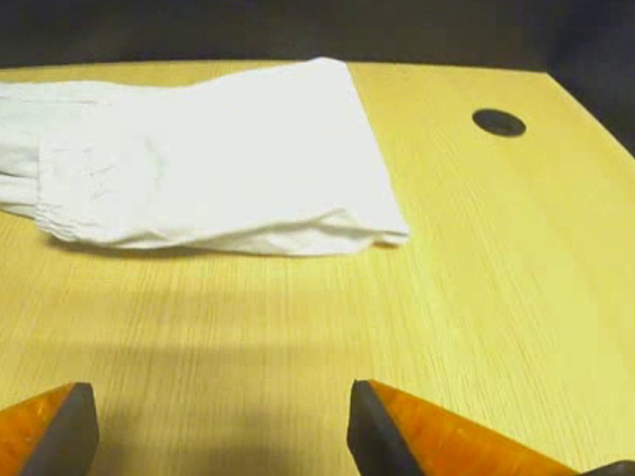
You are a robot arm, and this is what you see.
From the lens, the wooden table @ (189, 338) is about 26 centimetres away.
From the lens, the ribbed waistband @ (102, 172) is about 30 centimetres away.
From the lens, the surface at (186, 90) is about 36 centimetres away.
From the lens, the surface at (445, 299) is about 30 centimetres away.
From the lens, the surface at (577, 186) is about 39 centimetres away.
From the lens, the surface at (249, 259) is about 31 centimetres away.
As the crow flies, the ribbed waistband @ (102, 172) to the wooden table @ (189, 338) is 13 centimetres.
